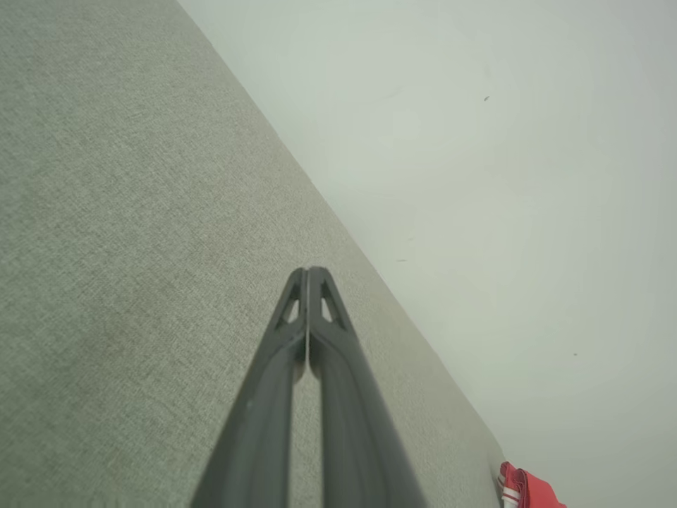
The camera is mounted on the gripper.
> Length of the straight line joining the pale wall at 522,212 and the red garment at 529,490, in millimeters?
Approximately 423mm.
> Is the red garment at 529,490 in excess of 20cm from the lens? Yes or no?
Yes.
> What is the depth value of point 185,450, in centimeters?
Approximately 14.4cm.
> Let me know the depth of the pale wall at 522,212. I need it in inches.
Approximately 24.0in.
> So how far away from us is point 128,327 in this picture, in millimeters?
Approximately 148mm.
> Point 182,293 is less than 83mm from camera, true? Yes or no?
No.
